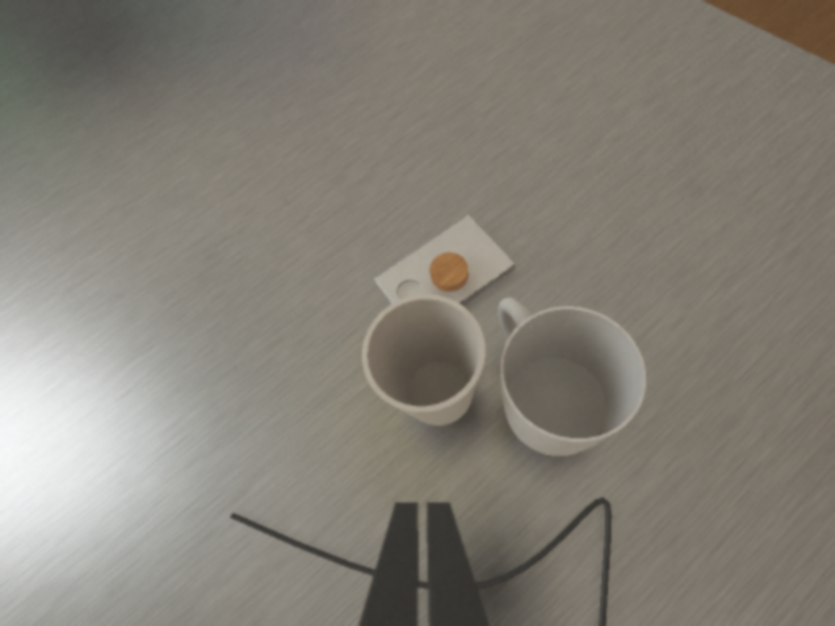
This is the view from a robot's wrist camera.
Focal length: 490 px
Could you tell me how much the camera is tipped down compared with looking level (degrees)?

About 65°.

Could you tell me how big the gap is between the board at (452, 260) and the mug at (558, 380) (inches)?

About 1.7 in.

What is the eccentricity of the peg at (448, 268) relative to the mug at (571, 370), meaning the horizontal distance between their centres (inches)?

About 4.9 in.

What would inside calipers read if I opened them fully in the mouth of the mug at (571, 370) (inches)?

About 2.9 in.

